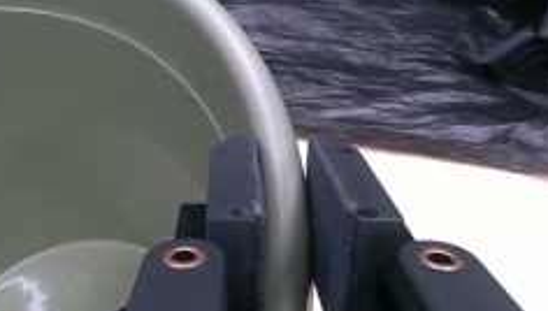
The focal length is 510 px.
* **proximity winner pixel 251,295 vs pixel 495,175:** pixel 251,295
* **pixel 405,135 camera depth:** 34.3 cm
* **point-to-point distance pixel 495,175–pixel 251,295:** 29.0 cm
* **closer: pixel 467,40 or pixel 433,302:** pixel 433,302
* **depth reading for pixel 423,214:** 31.5 cm
